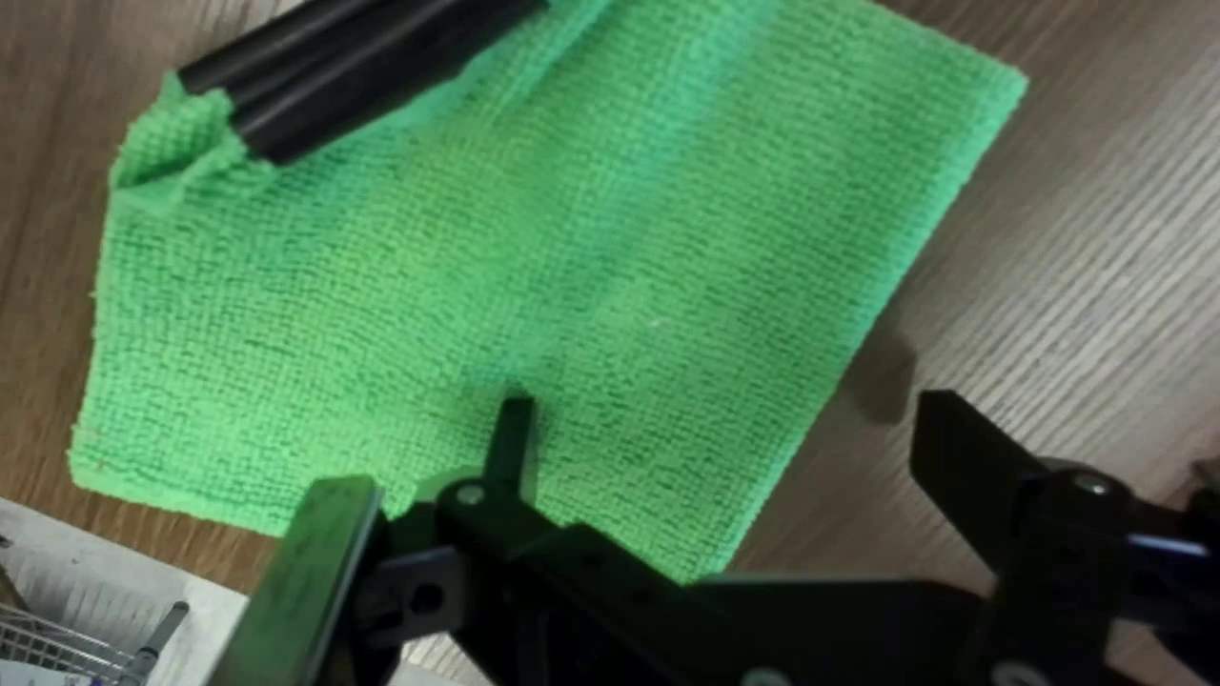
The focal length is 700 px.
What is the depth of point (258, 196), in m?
0.142
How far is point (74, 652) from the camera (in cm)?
102.1
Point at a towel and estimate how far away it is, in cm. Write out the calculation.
Location: (573, 285)
Opposite edges: (107, 220), (886, 301)
Size in the image = √((886 − 107)² + (301 − 220)²) = 783 px
Physical size ≈ 16.0 cm
Distance = focal length × physical size / size in the image = 700 × 16.0 / 783 = 14.3 cm
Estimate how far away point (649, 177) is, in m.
0.139
